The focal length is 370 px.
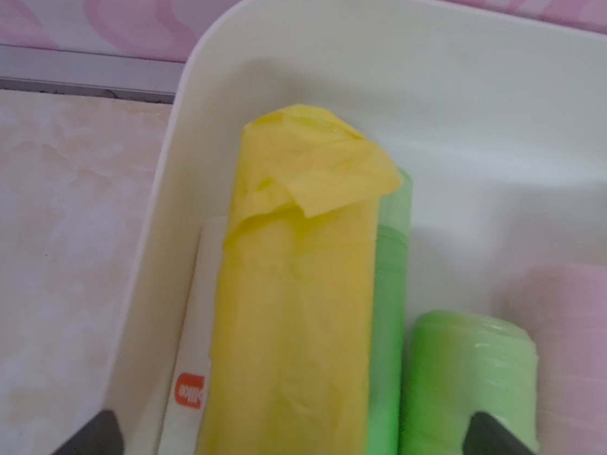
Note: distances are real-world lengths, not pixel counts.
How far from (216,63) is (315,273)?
0.078 m

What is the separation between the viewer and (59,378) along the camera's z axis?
0.161 metres

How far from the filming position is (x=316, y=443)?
0.091 m

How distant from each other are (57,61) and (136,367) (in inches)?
7.34

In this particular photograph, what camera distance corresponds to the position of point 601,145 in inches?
7.03

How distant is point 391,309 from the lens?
5.57 inches

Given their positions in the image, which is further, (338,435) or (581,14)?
(581,14)

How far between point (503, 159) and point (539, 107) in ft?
0.110

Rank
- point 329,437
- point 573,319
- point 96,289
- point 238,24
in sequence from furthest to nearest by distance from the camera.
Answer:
point 96,289, point 573,319, point 238,24, point 329,437

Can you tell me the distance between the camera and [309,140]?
0.104 meters

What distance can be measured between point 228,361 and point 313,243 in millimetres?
38

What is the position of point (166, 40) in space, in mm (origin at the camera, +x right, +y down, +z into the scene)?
(-78, -100, 205)

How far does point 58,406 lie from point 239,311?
12.0cm

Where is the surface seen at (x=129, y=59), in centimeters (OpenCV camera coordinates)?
(-10.4, -9.4, 21.4)

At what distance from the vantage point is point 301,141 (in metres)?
0.103

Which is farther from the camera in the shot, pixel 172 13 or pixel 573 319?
pixel 172 13

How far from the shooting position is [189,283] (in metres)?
0.142

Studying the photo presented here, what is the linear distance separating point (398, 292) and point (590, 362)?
77 millimetres

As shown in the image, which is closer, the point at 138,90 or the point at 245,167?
the point at 245,167

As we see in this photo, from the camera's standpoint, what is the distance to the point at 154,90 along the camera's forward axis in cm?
20.8

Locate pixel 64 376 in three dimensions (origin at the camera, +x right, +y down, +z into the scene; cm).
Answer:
(-10.8, 6.3, 16.2)

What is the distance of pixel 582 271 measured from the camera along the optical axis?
15.5 centimetres

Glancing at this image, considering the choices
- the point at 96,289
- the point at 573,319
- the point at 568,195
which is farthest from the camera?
the point at 568,195
